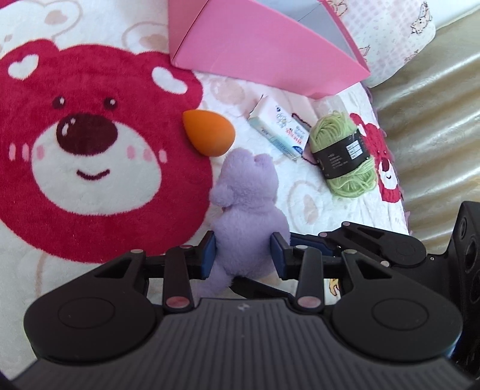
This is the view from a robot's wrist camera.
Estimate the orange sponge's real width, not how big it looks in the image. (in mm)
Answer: 45 mm
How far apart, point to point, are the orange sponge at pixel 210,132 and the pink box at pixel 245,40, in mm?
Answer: 105 mm
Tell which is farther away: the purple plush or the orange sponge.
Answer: The orange sponge
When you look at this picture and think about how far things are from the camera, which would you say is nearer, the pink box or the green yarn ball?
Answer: The pink box
